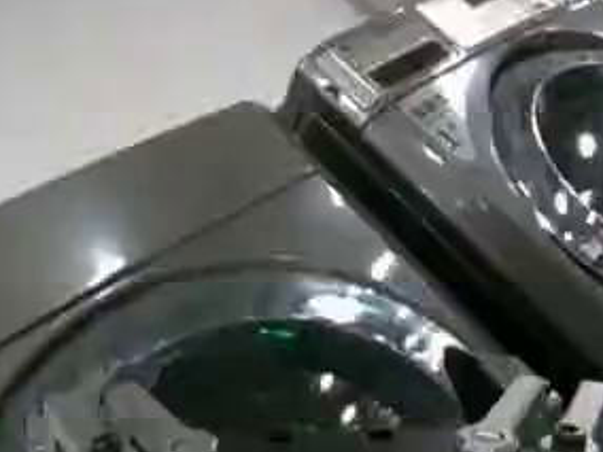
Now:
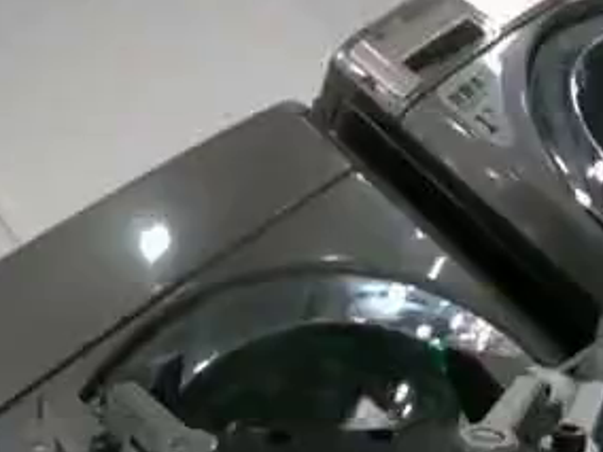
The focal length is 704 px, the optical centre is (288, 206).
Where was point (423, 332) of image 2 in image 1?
[380, 335]
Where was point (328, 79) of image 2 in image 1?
[292, 86]
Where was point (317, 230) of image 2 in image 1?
[275, 228]
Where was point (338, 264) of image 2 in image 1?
[295, 263]
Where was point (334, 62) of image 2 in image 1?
[299, 69]
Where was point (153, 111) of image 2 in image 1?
[111, 126]
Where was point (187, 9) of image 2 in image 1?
[153, 29]
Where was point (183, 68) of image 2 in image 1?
[144, 87]
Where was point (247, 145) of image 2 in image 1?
[207, 140]
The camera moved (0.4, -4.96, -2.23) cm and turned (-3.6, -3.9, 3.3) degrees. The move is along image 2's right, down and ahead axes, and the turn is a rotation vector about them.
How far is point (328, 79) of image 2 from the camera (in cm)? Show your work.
Same point in image 1: (292, 86)
Lens distortion: small
Corrected for the turn = (292, 86) rotated by (3.6, 3.9, -3.3) degrees = (332, 38)
Shift in y = 38 - 79 = -41 px
Pixels from centre = 38 - 206 = -168 px
Depth = (focal length * move down - pixels from centre * move ahead) / shift = (704 * (-4.96) - (-168) * (-2.23)) / (-41) = (-3491.84 - 374.64) / (-41) = -3866.48 / (-41) = 94.3 cm
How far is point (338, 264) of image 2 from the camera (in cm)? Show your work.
Same point in image 1: (295, 263)
Lens distortion: small
Corrected for the turn = (295, 263) rotated by (3.6, 3.9, -3.3) degrees = (345, 217)
Shift in y = 217 - 264 = -47 px
Pixels from centre = 217 - 206 = 11 px
Depth = (focal length * move down - pixels from centre * move ahead) / shift = (704 * (-4.96) - 11 * (-2.23)) / (-47) = (-3491.84 - (-24.53)) / (-47) = -3467.31 / (-47) = 73.8 cm
